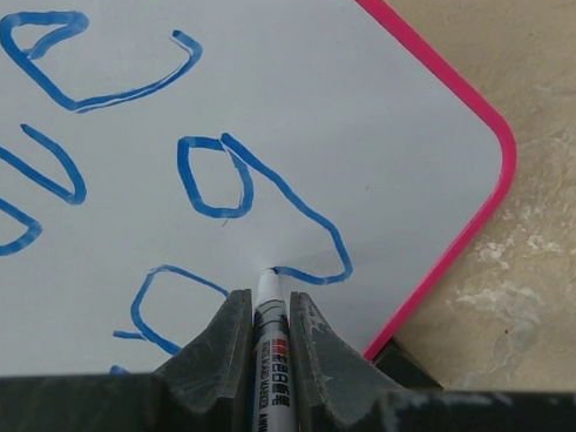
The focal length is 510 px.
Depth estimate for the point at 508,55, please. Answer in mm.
226 mm

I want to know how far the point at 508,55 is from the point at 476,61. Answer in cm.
1.3 cm

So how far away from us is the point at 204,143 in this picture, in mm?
153 mm

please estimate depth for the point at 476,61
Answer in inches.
9.1 in

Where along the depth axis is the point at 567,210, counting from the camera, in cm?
20.7 cm

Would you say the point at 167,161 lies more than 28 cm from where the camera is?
Nope

